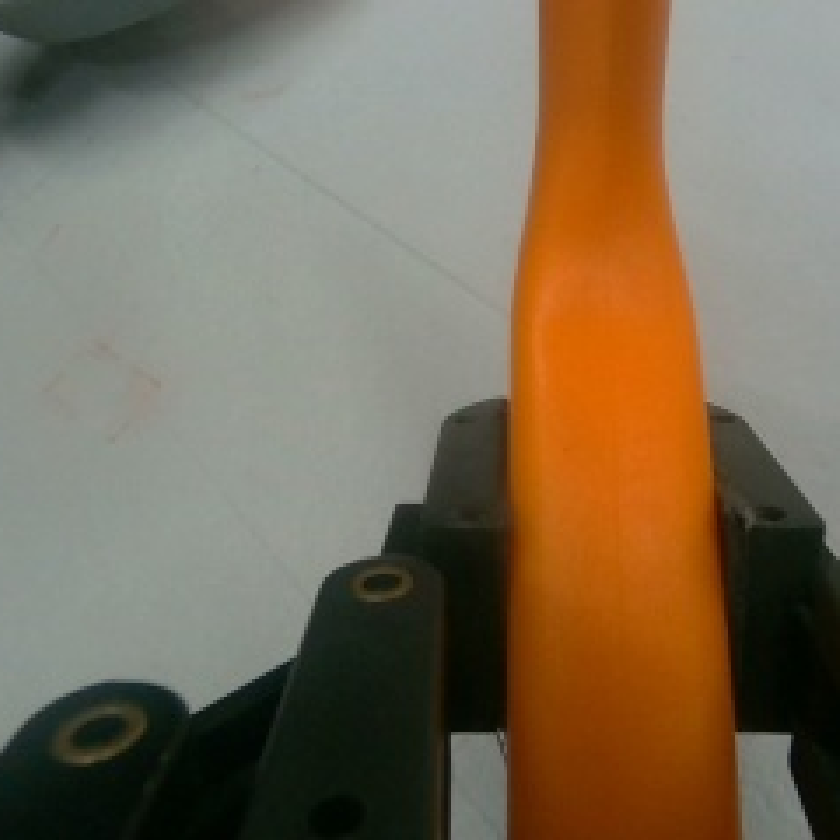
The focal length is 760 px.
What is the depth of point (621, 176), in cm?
9.7
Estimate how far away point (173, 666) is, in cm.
19.3
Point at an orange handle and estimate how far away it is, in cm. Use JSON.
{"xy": [621, 680], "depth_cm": 7.4}
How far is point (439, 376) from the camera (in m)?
0.22
